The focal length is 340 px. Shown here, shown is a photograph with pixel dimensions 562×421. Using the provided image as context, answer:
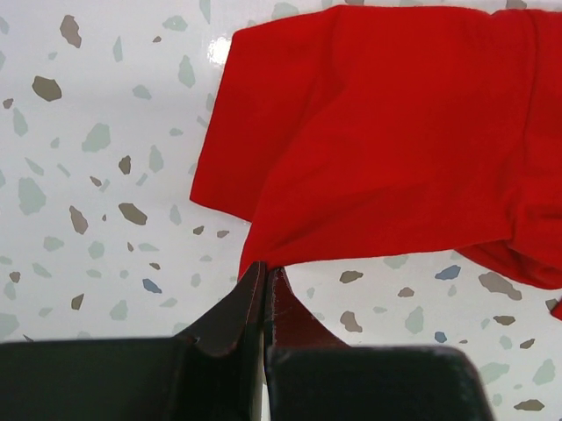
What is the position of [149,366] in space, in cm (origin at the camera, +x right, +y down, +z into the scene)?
(-1.3, 1.4, 3.2)

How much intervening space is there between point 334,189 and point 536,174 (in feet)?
0.370

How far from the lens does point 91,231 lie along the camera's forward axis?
239mm

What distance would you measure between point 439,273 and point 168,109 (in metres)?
0.198

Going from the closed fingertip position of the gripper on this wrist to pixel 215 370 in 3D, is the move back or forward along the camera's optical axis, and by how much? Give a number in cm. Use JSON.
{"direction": "back", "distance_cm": 10.5}

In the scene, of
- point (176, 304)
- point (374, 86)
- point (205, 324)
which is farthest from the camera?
point (176, 304)

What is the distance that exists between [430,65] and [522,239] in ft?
0.367

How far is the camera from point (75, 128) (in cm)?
21.6

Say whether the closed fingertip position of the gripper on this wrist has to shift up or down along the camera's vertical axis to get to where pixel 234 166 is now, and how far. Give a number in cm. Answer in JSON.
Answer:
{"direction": "up", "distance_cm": 5.3}

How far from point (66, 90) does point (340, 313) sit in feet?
0.747

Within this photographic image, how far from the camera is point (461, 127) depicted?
7.29 inches

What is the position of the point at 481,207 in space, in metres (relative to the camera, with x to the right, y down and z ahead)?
(0.113, -0.003, 0.196)

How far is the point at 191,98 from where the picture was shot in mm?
202

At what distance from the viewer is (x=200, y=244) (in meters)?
0.232

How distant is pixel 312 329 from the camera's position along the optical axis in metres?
0.079

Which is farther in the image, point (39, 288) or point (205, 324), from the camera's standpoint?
point (39, 288)

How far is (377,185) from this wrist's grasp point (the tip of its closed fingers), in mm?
86

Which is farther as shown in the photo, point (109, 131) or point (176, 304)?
point (176, 304)

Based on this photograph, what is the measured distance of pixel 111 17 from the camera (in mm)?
192

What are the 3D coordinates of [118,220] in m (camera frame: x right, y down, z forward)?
(-0.116, 0.005, 0.234)

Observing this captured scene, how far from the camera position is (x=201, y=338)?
7.2 cm

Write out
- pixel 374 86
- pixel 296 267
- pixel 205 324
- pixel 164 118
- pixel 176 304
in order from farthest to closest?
pixel 176 304
pixel 296 267
pixel 164 118
pixel 374 86
pixel 205 324

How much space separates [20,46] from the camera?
0.669 ft

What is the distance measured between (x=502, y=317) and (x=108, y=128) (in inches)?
11.11

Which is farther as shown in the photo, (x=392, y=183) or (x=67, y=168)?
(x=67, y=168)

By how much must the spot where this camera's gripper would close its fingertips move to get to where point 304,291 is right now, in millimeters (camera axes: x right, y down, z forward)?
(20, 29, 86)

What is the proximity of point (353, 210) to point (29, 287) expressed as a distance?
25.4cm
